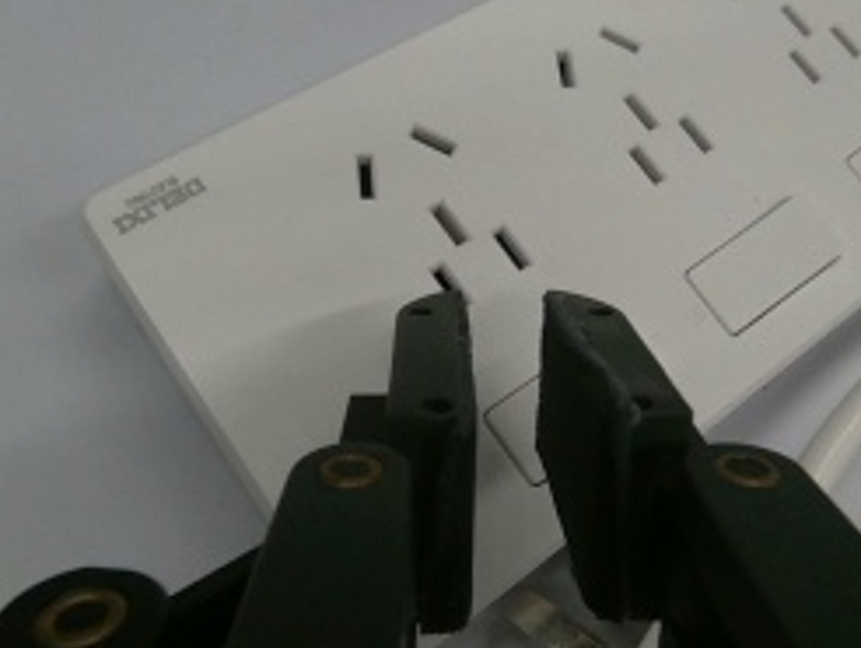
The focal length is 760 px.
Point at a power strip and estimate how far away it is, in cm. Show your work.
Position in the image: (694, 134)
Endpoints: (493, 0), (781, 366)
Size in pixels = √((781 − 493)² + (366 − 0)²) = 466 px
True size ≈ 8.5 cm
Depth = focal length × true size / size in pixels = 760 × 8.5 / 466 = 13.9 cm
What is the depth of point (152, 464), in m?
0.132
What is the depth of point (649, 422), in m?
0.074
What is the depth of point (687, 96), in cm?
14.3
